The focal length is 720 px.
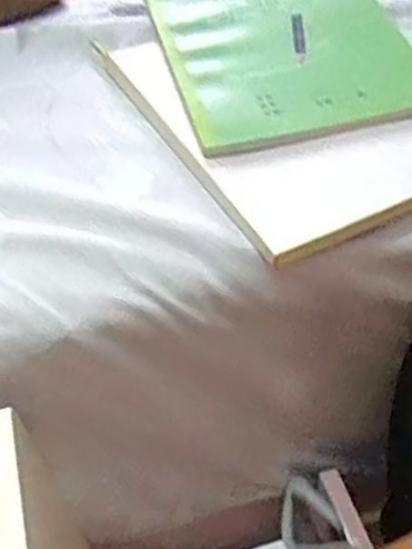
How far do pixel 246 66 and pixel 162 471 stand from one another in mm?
300

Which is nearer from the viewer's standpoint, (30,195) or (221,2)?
(30,195)

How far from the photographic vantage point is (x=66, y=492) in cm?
49.2

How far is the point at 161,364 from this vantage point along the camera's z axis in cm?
45.8

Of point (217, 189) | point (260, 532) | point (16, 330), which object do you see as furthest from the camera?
point (260, 532)

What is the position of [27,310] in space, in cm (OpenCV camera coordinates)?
(-10.3, 2.2, 43.1)

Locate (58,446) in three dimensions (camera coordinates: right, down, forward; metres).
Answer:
(-0.097, 0.113, 0.471)

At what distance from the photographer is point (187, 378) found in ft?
1.550

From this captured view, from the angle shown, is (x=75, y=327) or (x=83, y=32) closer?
(x=75, y=327)

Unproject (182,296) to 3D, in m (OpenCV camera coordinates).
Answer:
(-0.014, 0.014, 0.442)

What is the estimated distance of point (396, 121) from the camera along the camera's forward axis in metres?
0.495

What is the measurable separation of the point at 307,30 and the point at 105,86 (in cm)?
15.9

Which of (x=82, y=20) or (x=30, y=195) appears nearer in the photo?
(x=30, y=195)

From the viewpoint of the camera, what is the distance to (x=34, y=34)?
60.9 centimetres

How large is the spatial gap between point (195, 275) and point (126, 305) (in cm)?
4.5

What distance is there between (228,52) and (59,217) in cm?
19.0

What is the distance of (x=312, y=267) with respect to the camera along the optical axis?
1.455ft

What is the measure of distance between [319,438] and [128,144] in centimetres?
26.1

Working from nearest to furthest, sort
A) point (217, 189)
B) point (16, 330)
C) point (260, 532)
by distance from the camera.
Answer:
1. point (16, 330)
2. point (217, 189)
3. point (260, 532)

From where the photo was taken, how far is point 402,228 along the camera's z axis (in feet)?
1.463

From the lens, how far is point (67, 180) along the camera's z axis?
49.6cm

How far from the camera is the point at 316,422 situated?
1.776 feet

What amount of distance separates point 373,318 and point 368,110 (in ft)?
0.458
